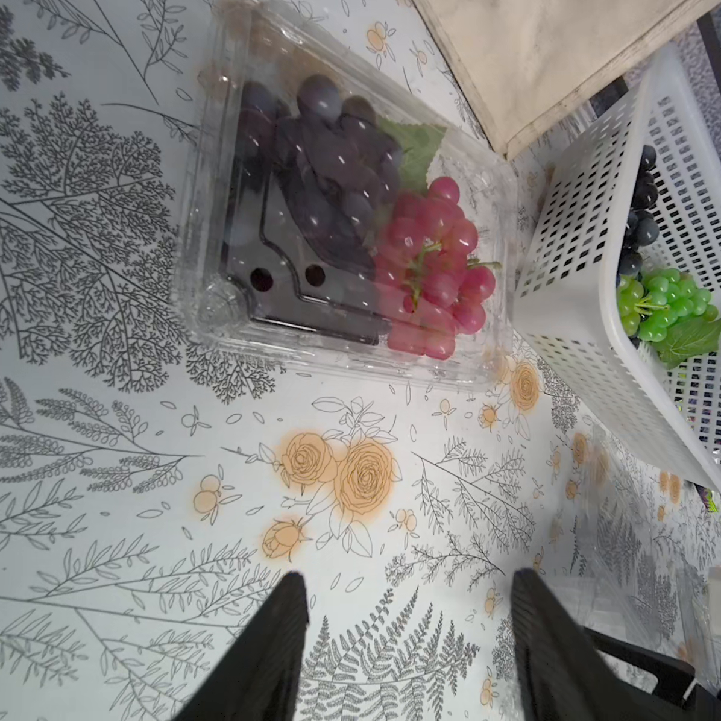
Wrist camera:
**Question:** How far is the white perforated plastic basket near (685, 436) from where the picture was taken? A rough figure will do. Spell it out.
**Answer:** thirty centimetres

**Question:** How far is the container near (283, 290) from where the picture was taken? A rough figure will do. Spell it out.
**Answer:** sixteen centimetres

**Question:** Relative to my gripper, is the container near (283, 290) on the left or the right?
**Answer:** left

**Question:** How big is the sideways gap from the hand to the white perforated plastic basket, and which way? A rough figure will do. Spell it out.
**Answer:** right twenty-one centimetres

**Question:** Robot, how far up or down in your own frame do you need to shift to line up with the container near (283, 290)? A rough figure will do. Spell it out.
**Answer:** up four centimetres

